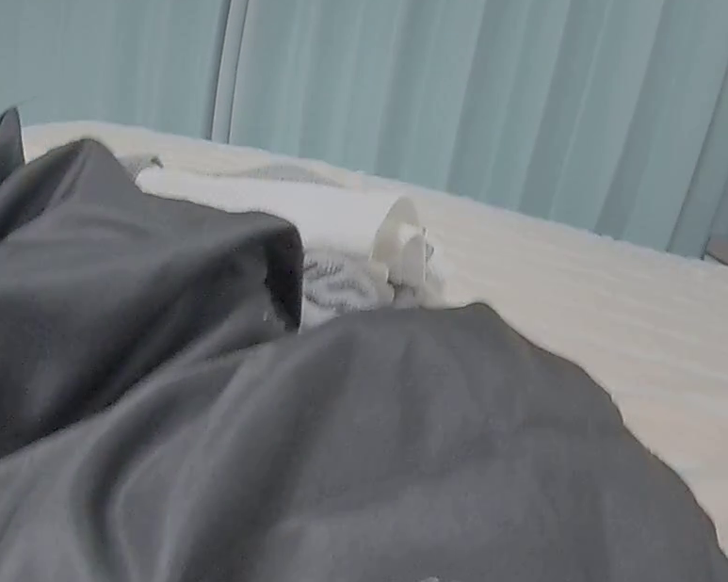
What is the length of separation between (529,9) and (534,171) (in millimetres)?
395

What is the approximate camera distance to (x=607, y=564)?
11.4 centimetres

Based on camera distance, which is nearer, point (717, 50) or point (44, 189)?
point (44, 189)

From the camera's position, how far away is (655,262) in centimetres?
73.1

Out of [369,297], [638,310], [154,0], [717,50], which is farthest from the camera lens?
[154,0]

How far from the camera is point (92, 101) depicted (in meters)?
1.330

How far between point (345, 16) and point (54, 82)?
0.911 metres

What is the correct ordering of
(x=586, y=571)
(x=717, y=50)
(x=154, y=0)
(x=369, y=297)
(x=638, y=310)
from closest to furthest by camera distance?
1. (x=586, y=571)
2. (x=369, y=297)
3. (x=638, y=310)
4. (x=717, y=50)
5. (x=154, y=0)

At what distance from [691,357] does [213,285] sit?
40.0cm

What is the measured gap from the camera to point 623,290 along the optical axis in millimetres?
530

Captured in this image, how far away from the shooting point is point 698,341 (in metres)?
0.402

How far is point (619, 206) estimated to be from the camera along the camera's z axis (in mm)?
1152

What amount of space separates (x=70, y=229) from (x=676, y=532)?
219 millimetres

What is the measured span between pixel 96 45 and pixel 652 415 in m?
1.599

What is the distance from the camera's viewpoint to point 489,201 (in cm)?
120.5

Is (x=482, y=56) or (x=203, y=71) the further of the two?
(x=203, y=71)

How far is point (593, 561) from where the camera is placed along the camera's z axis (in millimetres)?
114

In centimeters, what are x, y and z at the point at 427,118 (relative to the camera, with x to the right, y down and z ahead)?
(14.7, -42.7, 116.9)

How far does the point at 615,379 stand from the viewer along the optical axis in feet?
0.986

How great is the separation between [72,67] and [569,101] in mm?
1387

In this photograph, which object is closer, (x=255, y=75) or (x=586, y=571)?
(x=586, y=571)

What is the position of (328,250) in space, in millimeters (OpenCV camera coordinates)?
(-18, -20, 241)

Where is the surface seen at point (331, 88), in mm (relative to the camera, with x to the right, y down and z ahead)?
(-91, -506, 1196)
